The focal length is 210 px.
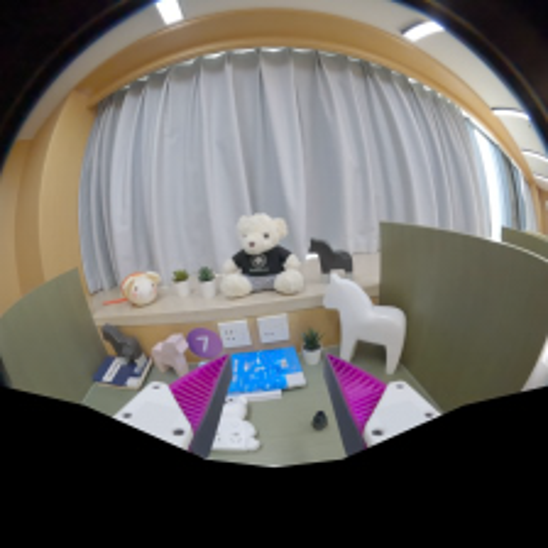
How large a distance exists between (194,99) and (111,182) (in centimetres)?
61.6

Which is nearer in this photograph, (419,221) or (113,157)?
(113,157)

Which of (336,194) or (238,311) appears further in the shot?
(336,194)

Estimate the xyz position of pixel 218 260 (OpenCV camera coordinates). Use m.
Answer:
(-0.254, -0.059, 0.959)

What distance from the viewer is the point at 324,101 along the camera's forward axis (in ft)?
2.755

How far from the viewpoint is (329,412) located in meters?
0.408

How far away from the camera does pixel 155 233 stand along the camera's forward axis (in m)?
0.830

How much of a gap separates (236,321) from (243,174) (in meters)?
0.648

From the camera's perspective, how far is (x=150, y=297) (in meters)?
0.647

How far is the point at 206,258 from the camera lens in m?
1.046

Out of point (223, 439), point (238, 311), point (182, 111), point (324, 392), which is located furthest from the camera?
point (182, 111)

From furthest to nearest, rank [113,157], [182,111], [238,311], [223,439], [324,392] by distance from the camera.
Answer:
1. [182,111]
2. [113,157]
3. [238,311]
4. [324,392]
5. [223,439]

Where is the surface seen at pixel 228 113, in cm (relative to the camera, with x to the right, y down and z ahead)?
(-22.0, -76.7, 79.7)

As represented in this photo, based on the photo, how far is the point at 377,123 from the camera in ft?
2.888

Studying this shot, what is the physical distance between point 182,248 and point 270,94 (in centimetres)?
92.0

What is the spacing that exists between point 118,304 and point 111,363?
24.7cm

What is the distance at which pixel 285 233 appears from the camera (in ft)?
2.157

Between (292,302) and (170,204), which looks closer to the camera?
(292,302)

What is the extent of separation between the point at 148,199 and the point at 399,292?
1045mm

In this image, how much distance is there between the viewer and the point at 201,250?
1.039 metres

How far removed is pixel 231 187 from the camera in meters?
0.917

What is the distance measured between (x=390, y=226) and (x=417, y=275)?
0.521 feet

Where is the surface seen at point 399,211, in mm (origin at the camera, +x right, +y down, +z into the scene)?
(700, -344, 1010)
